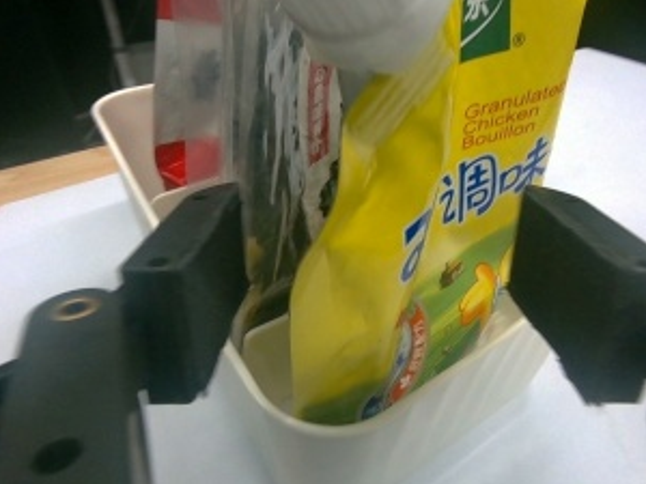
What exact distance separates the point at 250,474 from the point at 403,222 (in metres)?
0.150

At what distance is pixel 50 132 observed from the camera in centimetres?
161.1

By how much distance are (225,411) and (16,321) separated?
134mm

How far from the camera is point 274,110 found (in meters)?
0.131

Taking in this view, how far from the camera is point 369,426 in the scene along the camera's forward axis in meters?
0.112

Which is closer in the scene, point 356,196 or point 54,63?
point 356,196

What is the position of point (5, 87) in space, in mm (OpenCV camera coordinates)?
(-982, -481, 1496)

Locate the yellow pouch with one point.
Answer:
(433, 229)

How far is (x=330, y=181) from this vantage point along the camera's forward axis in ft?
0.539

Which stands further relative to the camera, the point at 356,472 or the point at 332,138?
the point at 332,138

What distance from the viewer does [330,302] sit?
3.69 inches

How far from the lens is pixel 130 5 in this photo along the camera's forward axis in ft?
5.474

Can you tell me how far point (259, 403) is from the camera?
116 mm

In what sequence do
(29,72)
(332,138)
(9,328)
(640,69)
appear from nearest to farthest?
(332,138) < (9,328) < (640,69) < (29,72)

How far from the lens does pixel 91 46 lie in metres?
1.586

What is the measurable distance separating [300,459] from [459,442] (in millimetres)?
106

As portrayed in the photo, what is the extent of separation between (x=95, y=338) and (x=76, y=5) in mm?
1784

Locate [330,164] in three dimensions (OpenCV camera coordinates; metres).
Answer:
(0.003, -0.027, 0.160)
